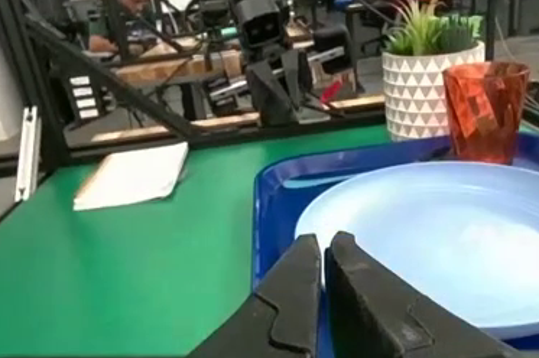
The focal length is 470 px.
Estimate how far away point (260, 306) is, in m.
0.070
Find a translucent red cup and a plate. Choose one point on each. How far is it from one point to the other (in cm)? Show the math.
Translucent red cup: at (484, 84), depth: about 49.2 cm
Plate: at (500, 240), depth: about 40.0 cm
Offset in the image plane: about 15.5 cm
Depth offset = 49.2 - 40.0 = 9.2 cm
Straight-line distance = sqrt(offset in the image plane^2 + depth offset^2) = sqrt(15.5^2 + 9.2^2) = 18.0 cm
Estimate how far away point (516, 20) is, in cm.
494.7
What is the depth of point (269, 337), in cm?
6.2
